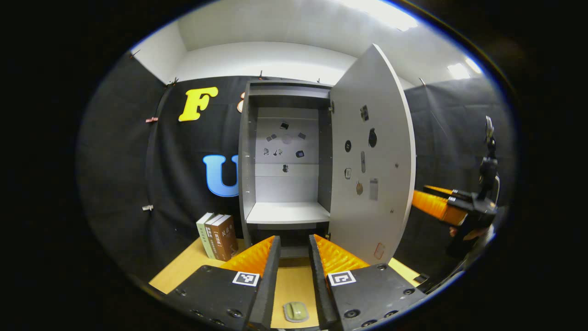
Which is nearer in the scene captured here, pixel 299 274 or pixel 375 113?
pixel 375 113

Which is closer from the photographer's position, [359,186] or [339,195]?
[359,186]

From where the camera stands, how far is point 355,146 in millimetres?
385

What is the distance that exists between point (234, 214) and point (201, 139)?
0.612m

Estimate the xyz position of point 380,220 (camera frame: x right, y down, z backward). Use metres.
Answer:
(0.189, 0.127, -0.259)

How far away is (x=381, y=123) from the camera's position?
264 mm

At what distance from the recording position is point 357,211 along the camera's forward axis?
358 millimetres

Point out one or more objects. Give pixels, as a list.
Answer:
- light wooden tabletop (184,269)
- black cloth booth wall (124,184)
- white wall (257,57)

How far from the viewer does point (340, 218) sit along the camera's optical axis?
460 millimetres

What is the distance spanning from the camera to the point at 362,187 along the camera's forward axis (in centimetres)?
34.5

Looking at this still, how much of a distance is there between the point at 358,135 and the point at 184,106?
1.151m

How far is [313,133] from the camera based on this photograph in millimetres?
828

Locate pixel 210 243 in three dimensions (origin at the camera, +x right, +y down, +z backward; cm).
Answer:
(-40.0, 41.2, -53.6)

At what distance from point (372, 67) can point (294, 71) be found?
104.7 centimetres

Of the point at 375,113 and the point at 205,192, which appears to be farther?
the point at 205,192

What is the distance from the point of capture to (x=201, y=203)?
83.5cm

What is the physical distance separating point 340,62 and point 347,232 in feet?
5.875

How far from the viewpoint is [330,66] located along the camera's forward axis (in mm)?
1126
